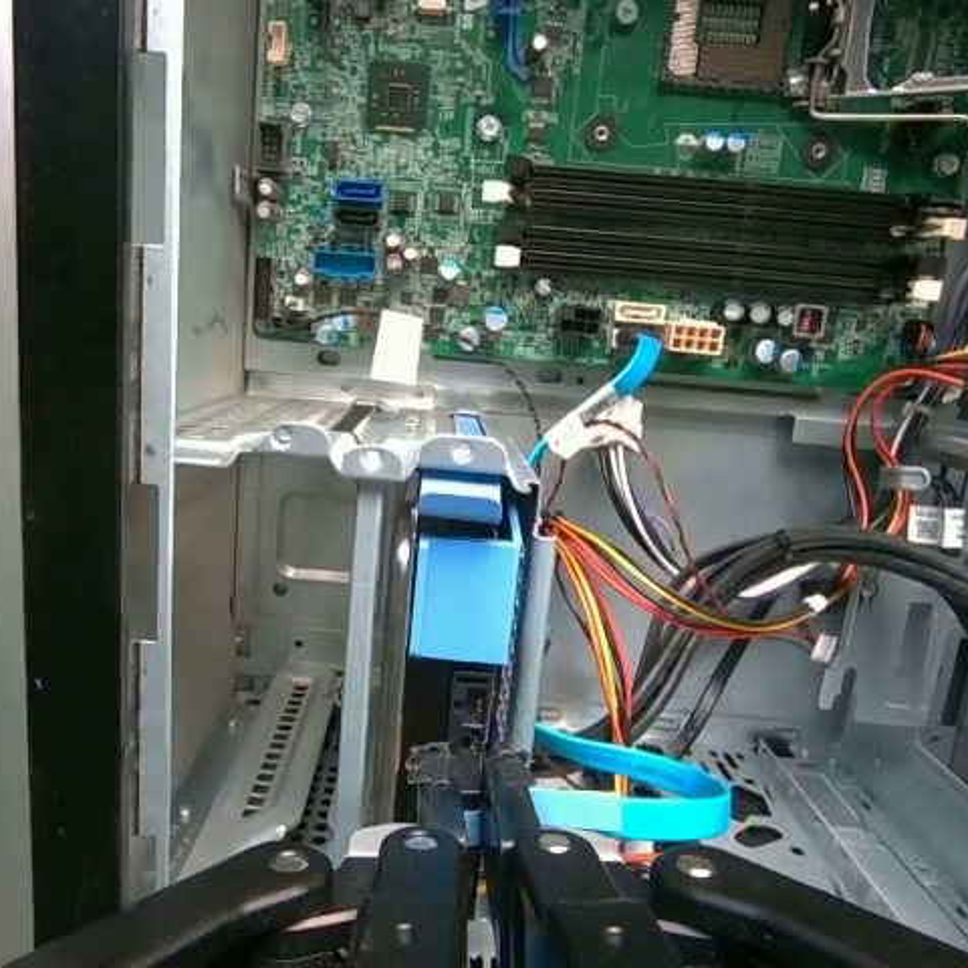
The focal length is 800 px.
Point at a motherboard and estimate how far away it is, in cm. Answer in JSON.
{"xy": [555, 180], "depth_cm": 27.6}
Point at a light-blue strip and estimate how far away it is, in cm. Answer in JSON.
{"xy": [698, 815], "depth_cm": 17.5}
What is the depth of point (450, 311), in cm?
29.1
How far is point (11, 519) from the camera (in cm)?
33.7
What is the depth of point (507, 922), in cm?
11.4
